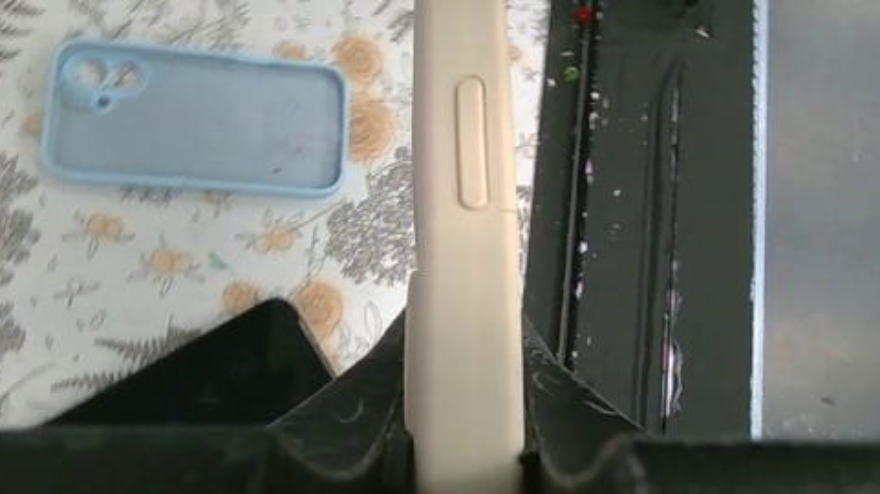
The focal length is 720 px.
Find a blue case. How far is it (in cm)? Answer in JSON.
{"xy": [198, 119], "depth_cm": 38.2}
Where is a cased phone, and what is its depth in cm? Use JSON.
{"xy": [469, 145], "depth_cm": 8.7}
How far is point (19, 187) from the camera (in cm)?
35.4
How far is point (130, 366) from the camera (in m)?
0.351
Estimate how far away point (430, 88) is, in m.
0.090
